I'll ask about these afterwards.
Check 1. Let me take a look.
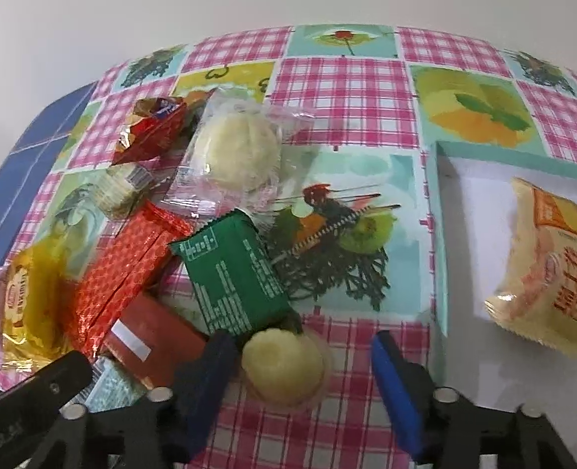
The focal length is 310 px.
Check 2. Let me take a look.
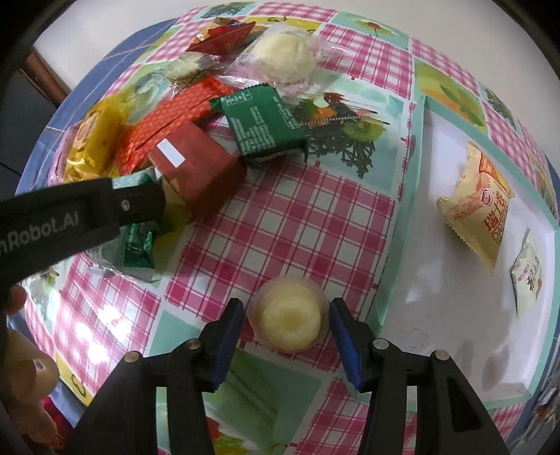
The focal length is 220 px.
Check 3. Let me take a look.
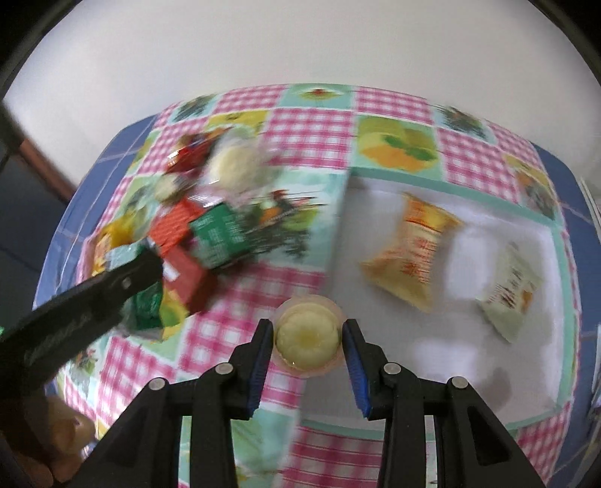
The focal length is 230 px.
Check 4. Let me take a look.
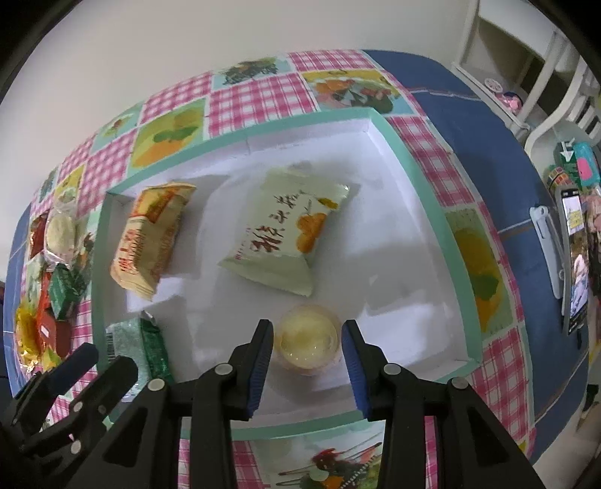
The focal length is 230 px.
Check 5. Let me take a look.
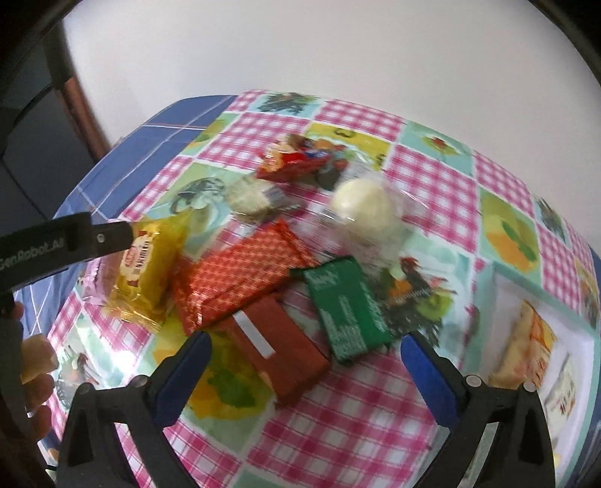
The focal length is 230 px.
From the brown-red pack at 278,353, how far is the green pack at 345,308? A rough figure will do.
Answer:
5cm
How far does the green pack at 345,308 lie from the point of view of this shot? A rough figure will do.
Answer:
15cm
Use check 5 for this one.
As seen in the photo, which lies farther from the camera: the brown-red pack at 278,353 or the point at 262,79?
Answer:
the point at 262,79
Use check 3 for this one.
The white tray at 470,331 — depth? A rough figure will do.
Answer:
16cm
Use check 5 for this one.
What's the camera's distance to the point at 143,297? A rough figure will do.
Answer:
15cm
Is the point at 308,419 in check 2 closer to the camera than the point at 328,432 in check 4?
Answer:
yes
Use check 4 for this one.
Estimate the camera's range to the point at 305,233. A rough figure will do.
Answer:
15cm
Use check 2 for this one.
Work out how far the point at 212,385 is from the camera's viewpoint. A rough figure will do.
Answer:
6cm
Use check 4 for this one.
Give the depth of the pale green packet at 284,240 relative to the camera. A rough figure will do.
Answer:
15cm
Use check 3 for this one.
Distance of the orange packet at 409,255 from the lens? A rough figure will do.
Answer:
16cm
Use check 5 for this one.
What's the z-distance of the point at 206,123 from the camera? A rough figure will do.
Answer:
34cm
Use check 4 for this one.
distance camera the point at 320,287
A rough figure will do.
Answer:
16cm
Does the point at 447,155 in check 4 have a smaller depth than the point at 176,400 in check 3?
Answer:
no
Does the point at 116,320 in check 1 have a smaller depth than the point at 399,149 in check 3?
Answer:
yes
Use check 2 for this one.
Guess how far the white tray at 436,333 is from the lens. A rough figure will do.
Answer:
12cm
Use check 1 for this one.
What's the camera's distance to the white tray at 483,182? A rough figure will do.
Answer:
18cm
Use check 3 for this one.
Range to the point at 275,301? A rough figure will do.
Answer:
20cm
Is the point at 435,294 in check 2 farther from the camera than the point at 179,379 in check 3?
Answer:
no
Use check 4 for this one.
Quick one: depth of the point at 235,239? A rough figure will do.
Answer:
17cm
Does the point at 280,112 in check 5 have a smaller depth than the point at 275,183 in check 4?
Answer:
no
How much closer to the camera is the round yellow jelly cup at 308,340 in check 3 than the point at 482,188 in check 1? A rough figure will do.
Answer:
6cm
